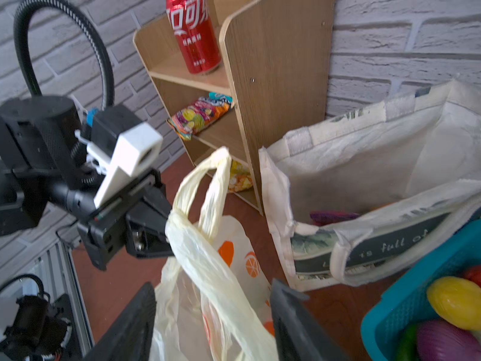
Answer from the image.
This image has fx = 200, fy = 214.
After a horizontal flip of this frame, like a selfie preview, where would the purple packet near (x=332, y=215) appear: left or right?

left

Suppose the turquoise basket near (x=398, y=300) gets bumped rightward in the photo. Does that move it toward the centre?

no

